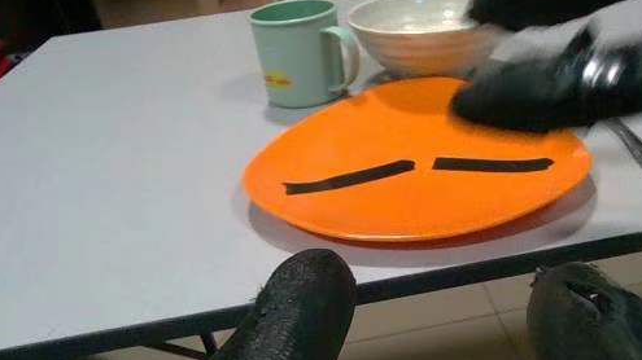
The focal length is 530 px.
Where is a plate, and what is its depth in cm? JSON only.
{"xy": [404, 178], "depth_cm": 36.8}
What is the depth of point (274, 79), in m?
0.469
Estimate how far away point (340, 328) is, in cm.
8.7
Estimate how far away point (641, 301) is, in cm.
7.7
